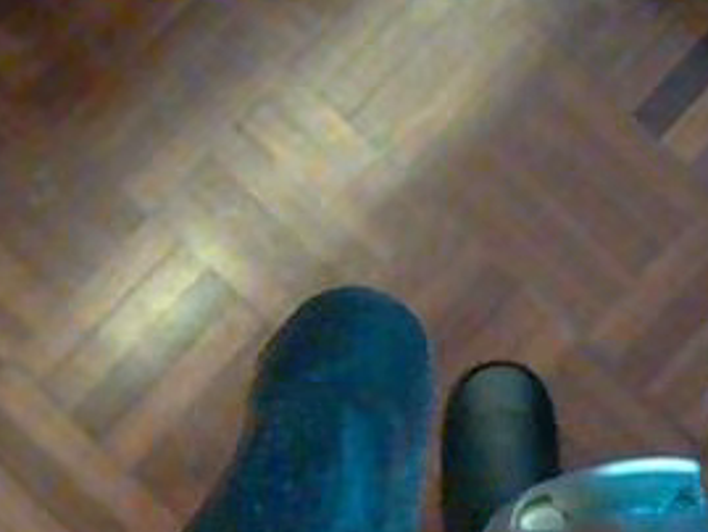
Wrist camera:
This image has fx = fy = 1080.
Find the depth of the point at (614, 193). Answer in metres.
Somewhere near 0.655 m.
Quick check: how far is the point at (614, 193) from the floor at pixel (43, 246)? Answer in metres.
My estimate is 0.354 m.
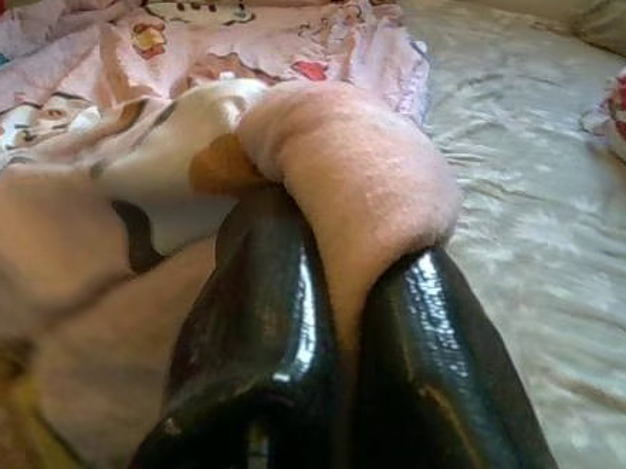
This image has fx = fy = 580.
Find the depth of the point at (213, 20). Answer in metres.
Somewhere near 1.058 m.
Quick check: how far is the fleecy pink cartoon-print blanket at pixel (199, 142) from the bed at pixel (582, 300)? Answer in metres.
My estimate is 0.648 m.
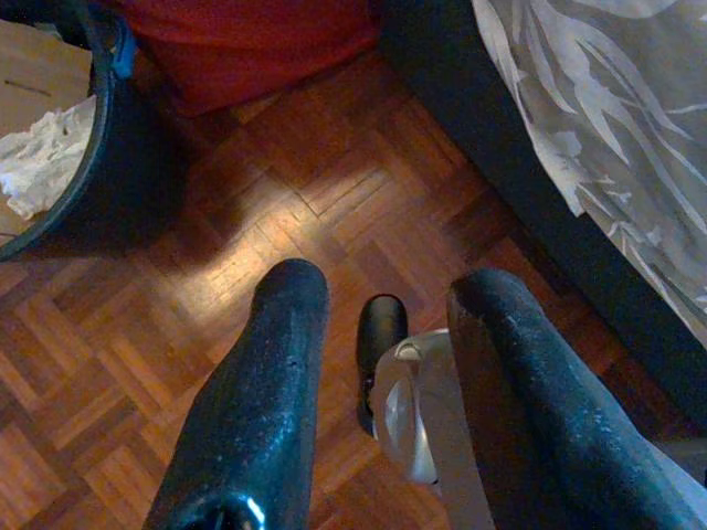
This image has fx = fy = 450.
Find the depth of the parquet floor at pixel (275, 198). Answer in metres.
Somewhere near 0.653 m.
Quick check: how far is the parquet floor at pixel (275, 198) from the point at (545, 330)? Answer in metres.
My estimate is 0.607 m.
